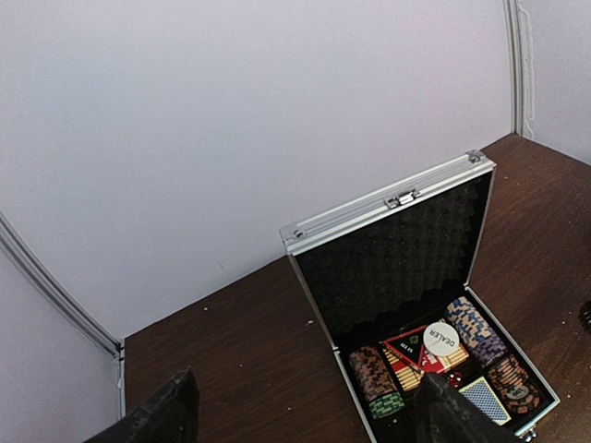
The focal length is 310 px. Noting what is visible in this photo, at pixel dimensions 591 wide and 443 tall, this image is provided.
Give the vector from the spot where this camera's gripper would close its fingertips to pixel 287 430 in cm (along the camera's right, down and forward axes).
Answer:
(-2.1, 20.1, 24.6)

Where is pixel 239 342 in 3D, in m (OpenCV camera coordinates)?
(-0.104, 0.182, 0.475)

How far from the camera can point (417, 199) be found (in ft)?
0.79

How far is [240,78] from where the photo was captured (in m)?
0.44

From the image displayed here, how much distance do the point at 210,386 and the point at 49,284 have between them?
351 mm

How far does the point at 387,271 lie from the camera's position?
0.31m

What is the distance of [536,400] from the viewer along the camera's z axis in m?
0.24

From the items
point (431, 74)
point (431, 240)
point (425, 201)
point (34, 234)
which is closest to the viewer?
point (425, 201)

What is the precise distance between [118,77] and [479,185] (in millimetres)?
481

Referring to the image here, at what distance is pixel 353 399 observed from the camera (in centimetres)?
32.1

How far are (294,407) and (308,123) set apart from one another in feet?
1.47

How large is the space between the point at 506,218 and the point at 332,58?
42.9 cm

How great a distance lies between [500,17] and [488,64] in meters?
0.14

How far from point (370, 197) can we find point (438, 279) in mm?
186

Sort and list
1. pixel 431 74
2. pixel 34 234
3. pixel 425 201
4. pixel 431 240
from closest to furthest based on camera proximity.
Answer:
pixel 425 201 → pixel 431 240 → pixel 34 234 → pixel 431 74

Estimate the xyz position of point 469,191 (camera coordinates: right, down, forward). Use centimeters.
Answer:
(15.2, -3.6, 25.5)

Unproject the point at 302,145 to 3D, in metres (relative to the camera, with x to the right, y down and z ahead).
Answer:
(-0.002, -0.151, 0.537)

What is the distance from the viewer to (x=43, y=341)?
1.209 ft

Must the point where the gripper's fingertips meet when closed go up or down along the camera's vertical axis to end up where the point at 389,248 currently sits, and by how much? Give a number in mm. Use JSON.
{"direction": "up", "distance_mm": 36}

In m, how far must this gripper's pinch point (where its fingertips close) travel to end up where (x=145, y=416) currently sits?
0.05

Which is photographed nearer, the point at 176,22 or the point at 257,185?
the point at 176,22

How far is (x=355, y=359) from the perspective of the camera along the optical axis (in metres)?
0.35

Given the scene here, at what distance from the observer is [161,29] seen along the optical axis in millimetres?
352

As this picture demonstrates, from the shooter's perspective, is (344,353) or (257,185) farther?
(257,185)

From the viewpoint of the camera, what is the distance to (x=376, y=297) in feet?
1.14

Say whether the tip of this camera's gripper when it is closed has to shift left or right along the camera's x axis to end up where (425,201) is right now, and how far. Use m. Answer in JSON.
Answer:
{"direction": "right", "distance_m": 0.100}

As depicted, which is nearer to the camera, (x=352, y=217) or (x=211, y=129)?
(x=352, y=217)
